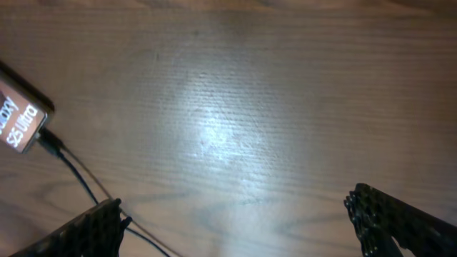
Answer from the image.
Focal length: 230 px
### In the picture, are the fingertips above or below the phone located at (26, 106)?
below

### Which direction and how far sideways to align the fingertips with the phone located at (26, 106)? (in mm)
190 millimetres to the left

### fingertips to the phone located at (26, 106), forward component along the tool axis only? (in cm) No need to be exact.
13 centimetres

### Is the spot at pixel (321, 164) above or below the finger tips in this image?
above

